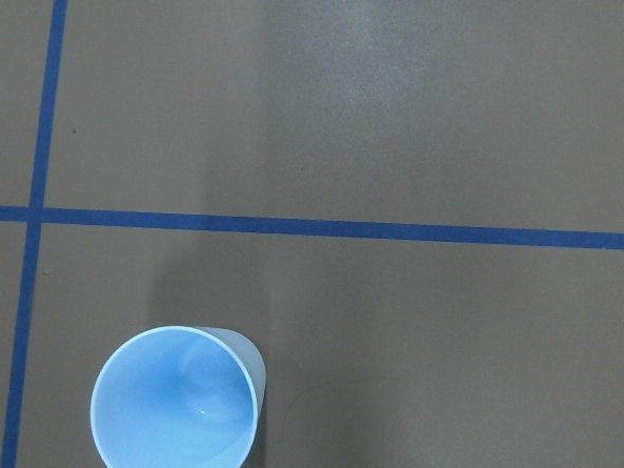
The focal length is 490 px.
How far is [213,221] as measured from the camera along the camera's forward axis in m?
0.309

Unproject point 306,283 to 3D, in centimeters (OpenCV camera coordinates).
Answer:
(-0.3, 3.1, 30.1)

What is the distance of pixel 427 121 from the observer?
304mm

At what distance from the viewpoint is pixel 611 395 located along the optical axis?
28.1 cm

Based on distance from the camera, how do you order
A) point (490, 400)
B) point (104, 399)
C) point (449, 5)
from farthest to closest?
point (449, 5) → point (490, 400) → point (104, 399)

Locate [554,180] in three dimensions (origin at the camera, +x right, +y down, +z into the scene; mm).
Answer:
(147, -33, 295)

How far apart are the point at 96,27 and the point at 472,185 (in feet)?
0.882

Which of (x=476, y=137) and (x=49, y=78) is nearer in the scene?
(x=476, y=137)

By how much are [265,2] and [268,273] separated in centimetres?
17.8

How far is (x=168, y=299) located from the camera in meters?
0.307

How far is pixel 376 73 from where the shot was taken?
0.309 m

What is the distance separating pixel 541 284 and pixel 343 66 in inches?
7.16

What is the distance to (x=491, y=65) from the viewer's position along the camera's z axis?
0.997 ft

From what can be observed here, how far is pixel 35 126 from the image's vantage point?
32.3 cm

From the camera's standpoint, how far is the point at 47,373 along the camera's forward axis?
0.308 meters

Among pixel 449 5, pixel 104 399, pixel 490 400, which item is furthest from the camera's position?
pixel 449 5

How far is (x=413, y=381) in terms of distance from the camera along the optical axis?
0.291 m

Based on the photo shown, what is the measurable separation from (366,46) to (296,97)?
0.056 m

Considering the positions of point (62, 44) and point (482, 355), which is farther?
point (62, 44)

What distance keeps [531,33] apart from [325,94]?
135mm

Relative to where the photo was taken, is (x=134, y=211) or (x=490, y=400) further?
(x=134, y=211)

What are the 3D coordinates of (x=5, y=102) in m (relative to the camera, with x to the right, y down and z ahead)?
(-0.206, -0.089, 0.326)

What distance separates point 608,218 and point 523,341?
9.0cm
